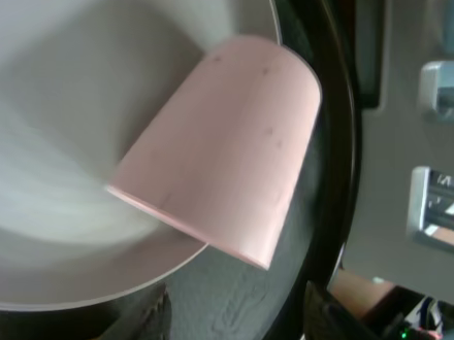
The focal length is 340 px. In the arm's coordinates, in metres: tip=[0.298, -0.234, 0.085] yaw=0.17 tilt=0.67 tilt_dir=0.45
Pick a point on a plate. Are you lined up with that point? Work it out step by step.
Plate: pixel (12, 149)
Where the gripper would land if it went straight down: (122, 204)
Offset right in the image: about -0.042 m
Offset up in the image: about 0.033 m
Image right, in the arm's axes = (cos(yaw), sin(yaw)) = (cos(0.17), sin(0.17)) = (0.986, 0.169)
Image up, in the arm's axes = (-sin(yaw), cos(yaw)) = (-0.169, 0.986)
Move = offset right * image right + offset up * image up = -0.042 * (0.986, 0.169) + 0.033 * (-0.169, 0.986) = (-0.047, 0.025) m
Goal = tip + move = (0.298, -0.234) + (-0.047, 0.025) = (0.251, -0.209) m
Length of the move = sqrt((-0.047)^2 + 0.025^2) = 0.053 m
Lined up (within 0.02 m)? 0.053 >= 0.02, so no
